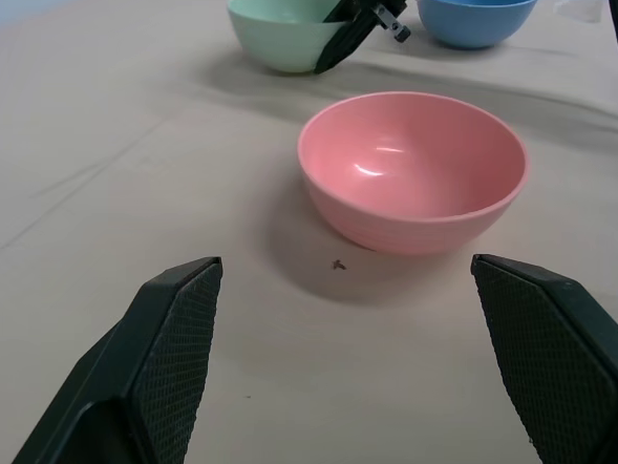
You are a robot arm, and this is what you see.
Between the surface at x=204, y=314 and the surface at x=252, y=184, what's the distance?
=> 8.4 in.
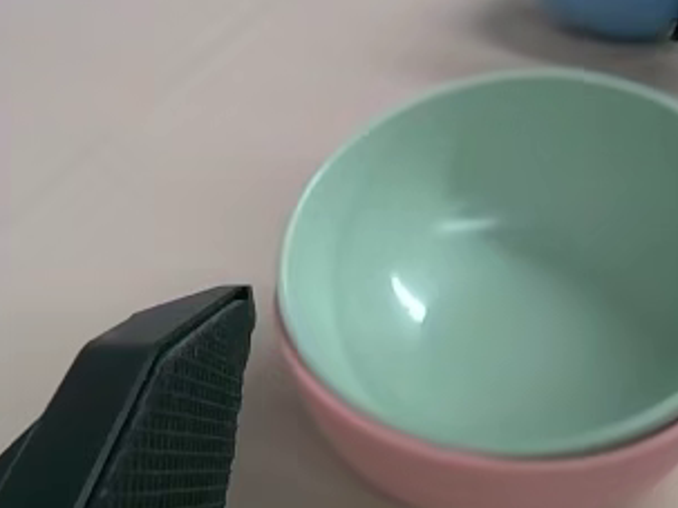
Between the surface at x=412, y=309 and the surface at x=515, y=68, what's the distance?
=> 10.0 in.
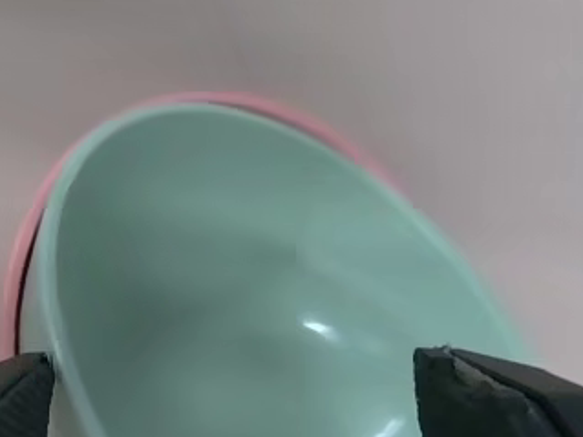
Between the surface at x=17, y=419 and the surface at x=335, y=169, what's the distance?
=> 4.7 in.
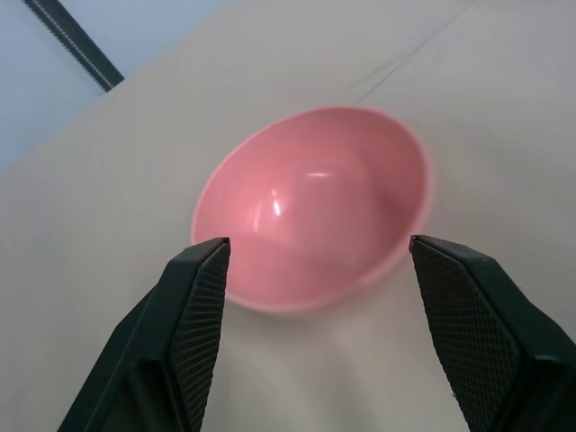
Between the surface at x=336, y=183 and the surface at x=346, y=229, what's the distance?
=> 1.4 in.
